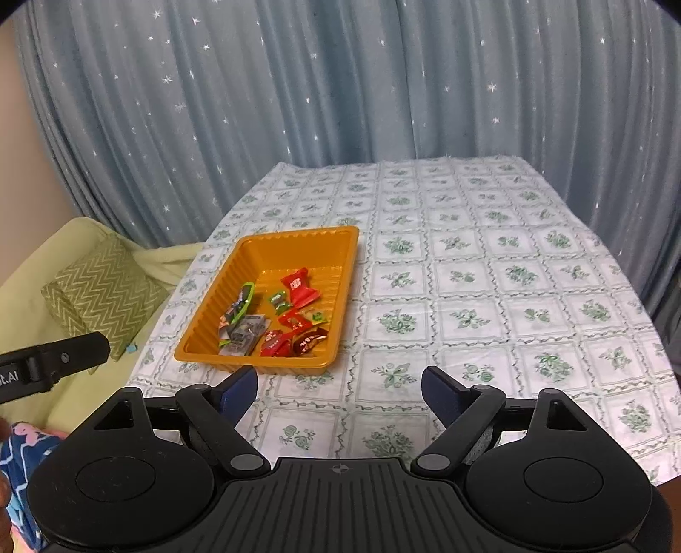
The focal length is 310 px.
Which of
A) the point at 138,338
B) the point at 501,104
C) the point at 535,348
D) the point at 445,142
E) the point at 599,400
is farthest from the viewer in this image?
the point at 138,338

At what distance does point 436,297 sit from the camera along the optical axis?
1.486 feet

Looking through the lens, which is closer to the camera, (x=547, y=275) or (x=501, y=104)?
(x=547, y=275)

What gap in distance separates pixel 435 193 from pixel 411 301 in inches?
13.87

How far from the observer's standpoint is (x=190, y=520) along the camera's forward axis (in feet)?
0.126

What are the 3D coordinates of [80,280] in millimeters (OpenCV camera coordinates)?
(-926, -50, 857)

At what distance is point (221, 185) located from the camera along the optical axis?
1051 millimetres

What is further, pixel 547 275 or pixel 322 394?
pixel 547 275

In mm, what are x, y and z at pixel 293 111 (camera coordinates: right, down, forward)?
(-145, -572, 867)

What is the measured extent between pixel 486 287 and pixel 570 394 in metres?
0.209

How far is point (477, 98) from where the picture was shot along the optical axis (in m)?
0.740

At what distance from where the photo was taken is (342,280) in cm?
41.9

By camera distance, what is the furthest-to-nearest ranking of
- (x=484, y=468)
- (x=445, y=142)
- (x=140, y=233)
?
(x=140, y=233) > (x=445, y=142) > (x=484, y=468)

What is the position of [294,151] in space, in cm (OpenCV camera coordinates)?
(-14.6, -46.4, 95.3)

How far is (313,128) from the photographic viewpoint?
2.943ft

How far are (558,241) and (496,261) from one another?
14.8 cm

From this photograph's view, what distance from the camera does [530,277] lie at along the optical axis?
1.443ft

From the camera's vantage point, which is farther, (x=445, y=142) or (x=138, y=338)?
(x=138, y=338)

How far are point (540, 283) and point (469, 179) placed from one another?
39.7 centimetres

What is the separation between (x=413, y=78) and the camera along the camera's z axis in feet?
2.371

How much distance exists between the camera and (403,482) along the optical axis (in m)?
0.051

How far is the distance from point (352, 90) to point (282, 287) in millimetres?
707

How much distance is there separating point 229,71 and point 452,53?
67.2 centimetres
